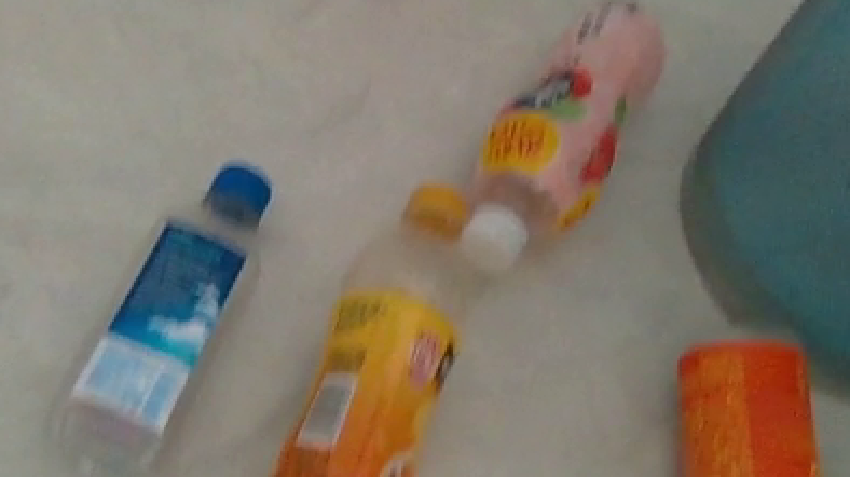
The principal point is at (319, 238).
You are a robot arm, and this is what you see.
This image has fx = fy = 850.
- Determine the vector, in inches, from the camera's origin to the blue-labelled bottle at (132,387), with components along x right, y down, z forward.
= -3.1, 2.4, 13.8
